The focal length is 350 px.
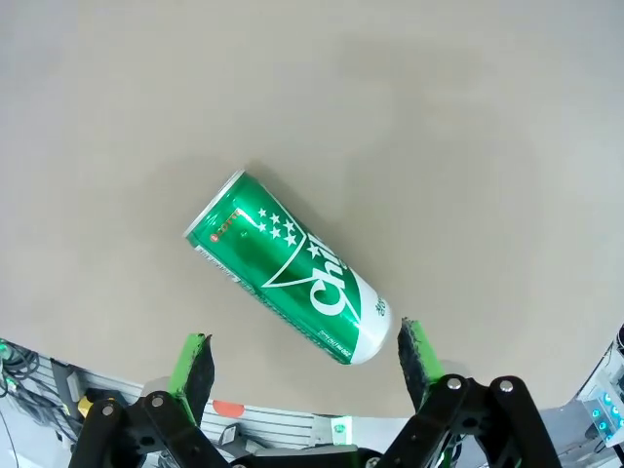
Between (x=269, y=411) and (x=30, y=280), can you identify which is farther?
(x=269, y=411)

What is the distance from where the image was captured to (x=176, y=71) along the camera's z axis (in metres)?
0.180

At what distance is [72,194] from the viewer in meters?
0.218

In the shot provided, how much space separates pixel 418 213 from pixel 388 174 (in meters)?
0.033

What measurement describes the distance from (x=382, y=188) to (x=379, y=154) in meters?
0.021

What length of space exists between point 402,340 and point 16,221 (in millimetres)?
317

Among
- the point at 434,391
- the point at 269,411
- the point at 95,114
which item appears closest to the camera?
the point at 434,391

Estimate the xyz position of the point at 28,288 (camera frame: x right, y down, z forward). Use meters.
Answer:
(-0.279, 0.046, 0.265)

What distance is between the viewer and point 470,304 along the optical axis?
0.246 metres

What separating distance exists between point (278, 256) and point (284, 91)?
92 millimetres

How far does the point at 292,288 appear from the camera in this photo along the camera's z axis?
0.606ft

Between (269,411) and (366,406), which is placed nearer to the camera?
(366,406)

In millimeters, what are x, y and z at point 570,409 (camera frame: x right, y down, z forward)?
(1773, 1157, 1738)

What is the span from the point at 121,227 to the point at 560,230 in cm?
32.1

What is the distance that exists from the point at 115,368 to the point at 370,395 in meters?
0.252

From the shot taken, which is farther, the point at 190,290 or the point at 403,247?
the point at 190,290

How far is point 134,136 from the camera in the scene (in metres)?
0.199

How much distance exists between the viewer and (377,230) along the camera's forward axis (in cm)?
22.2

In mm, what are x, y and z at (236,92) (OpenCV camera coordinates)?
(-43, -85, 186)

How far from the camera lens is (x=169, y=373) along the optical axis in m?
0.298

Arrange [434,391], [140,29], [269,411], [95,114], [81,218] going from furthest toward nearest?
[269,411]
[81,218]
[95,114]
[140,29]
[434,391]

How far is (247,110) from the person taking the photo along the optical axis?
191 millimetres

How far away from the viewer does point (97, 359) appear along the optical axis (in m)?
0.300
